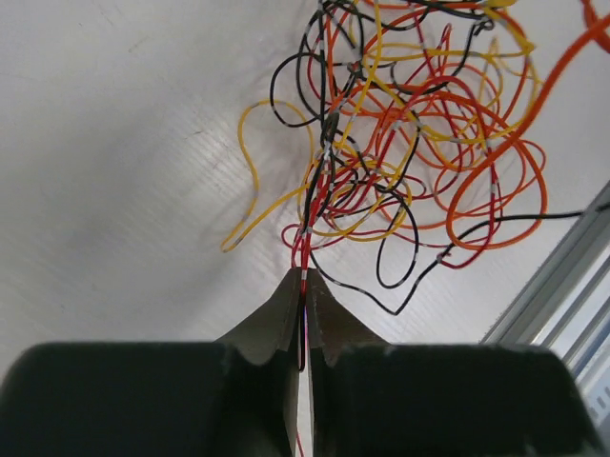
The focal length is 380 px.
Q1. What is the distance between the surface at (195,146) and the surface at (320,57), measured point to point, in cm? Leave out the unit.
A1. 7.2

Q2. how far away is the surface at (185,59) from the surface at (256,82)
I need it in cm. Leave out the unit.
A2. 3.2

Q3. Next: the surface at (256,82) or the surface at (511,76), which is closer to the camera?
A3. surface at (256,82)

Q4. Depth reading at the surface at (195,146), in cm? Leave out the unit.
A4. 16.8

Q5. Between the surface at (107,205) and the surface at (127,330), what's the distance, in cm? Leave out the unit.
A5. 5.9

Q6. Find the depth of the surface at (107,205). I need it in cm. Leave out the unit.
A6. 16.3

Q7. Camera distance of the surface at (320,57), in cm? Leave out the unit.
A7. 17.4

